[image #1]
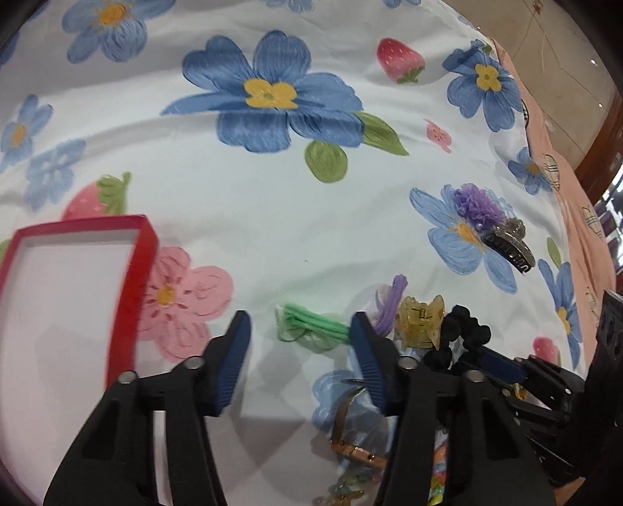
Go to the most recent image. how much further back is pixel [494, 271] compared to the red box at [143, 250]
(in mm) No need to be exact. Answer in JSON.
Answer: {"value_mm": 61}
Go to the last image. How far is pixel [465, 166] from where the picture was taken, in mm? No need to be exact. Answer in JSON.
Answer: {"value_mm": 347}
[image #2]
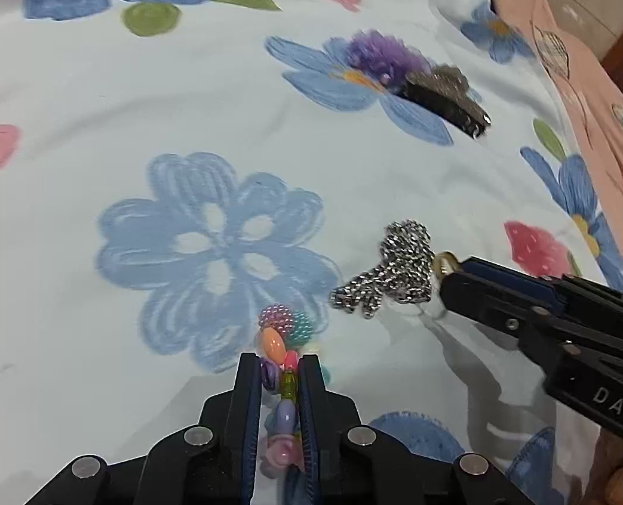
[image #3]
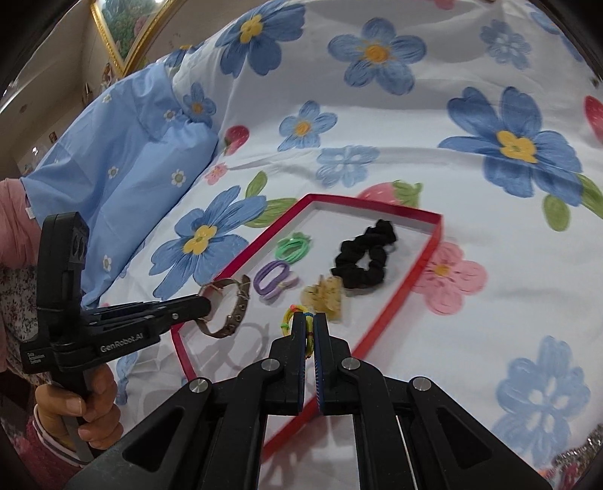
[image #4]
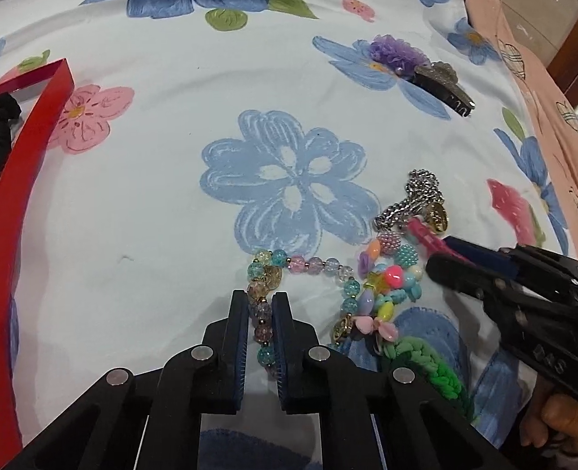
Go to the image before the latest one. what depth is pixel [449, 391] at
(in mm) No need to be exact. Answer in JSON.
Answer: {"value_mm": 126}
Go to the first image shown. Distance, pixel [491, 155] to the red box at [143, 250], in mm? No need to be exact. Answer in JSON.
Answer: {"value_mm": 638}
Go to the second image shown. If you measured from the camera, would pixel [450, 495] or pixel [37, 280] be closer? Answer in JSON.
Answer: {"value": "pixel [450, 495]"}
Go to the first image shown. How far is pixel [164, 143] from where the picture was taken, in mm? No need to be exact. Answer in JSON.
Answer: {"value_mm": 205}
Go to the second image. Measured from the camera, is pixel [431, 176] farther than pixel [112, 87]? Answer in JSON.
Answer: {"value": true}
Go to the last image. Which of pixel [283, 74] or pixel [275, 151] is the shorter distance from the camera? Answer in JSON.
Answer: {"value": "pixel [275, 151]"}
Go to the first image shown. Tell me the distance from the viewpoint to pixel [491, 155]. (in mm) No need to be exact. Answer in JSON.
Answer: {"value_mm": 383}
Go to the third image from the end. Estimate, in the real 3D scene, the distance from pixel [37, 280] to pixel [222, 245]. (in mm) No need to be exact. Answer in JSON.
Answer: {"value_mm": 84}
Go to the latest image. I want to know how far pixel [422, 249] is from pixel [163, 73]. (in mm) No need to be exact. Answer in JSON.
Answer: {"value_mm": 227}
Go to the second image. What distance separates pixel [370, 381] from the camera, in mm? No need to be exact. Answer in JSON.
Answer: {"value_mm": 149}
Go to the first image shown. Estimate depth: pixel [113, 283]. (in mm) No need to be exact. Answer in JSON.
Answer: {"value_mm": 137}
